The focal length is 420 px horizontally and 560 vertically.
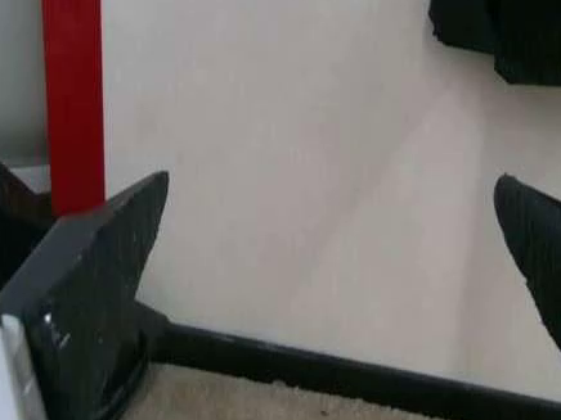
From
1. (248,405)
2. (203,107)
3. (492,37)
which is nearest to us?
(492,37)

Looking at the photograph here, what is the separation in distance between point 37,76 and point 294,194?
1.757 feet

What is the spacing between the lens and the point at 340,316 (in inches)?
23.63

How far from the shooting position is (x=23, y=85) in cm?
76.9

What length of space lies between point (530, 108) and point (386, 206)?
19.2cm

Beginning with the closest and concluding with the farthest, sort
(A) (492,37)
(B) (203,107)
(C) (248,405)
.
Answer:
1. (A) (492,37)
2. (B) (203,107)
3. (C) (248,405)

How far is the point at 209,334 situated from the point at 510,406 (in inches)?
17.68

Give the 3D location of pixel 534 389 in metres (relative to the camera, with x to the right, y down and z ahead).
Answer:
(0.373, 0.197, 0.601)

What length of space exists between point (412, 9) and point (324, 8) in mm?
101

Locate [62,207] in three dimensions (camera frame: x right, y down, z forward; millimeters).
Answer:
(-375, -4, 738)

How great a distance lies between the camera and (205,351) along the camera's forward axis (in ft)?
2.08

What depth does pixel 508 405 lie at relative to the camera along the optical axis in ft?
1.99

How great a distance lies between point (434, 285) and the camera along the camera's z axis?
1.867 feet

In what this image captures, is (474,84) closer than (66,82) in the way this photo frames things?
Yes

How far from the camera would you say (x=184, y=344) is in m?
0.63

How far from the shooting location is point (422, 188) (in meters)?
0.53

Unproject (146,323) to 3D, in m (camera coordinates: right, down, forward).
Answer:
(-0.189, 0.120, 0.607)

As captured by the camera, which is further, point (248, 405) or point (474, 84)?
point (248, 405)

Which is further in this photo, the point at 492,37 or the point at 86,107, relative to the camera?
the point at 86,107

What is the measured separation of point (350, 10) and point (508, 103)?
0.683 ft

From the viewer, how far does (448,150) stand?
0.51 m

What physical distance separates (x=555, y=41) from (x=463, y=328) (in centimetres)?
30.7

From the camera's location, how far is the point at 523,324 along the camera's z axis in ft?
1.88
